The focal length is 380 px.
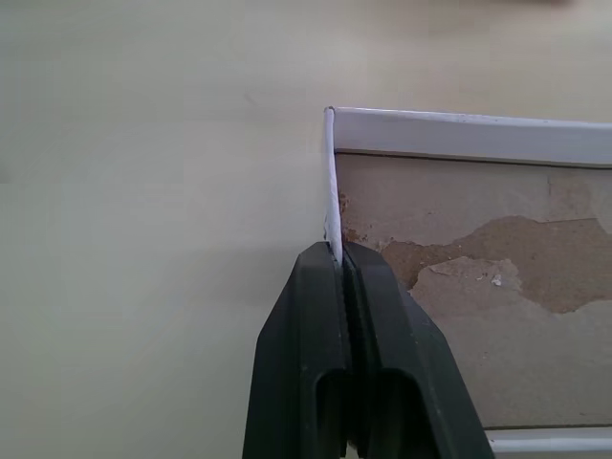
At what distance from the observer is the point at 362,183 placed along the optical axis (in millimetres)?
116

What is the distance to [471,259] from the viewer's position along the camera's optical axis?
110 millimetres

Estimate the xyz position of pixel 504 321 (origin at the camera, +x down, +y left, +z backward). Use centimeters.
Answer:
(2.5, -5.6, -10.3)

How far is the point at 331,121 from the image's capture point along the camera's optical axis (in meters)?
0.109

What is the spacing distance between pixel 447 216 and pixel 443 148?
0.073 feet

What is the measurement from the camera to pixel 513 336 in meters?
0.102

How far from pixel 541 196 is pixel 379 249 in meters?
0.060

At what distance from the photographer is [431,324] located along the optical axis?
0.066 metres

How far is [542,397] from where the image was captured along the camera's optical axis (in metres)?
0.096

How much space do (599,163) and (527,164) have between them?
2.5 centimetres

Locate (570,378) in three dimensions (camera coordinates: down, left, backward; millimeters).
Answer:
(40, -71, -99)

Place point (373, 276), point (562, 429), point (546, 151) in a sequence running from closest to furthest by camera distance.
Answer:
point (373, 276), point (562, 429), point (546, 151)

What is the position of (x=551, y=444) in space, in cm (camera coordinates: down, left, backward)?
(5.1, -5.9, -8.8)

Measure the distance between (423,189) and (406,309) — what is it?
6.1 cm

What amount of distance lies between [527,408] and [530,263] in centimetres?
4.1

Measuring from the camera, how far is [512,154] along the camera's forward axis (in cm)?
12.2

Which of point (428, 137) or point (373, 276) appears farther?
point (428, 137)

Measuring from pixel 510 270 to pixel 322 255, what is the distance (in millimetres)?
63

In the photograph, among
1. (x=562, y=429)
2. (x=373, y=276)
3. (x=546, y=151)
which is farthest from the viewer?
(x=546, y=151)

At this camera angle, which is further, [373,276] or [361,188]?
[361,188]

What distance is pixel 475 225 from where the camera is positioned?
0.375ft

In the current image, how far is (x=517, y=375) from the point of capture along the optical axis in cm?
9.8

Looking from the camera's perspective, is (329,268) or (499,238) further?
(499,238)
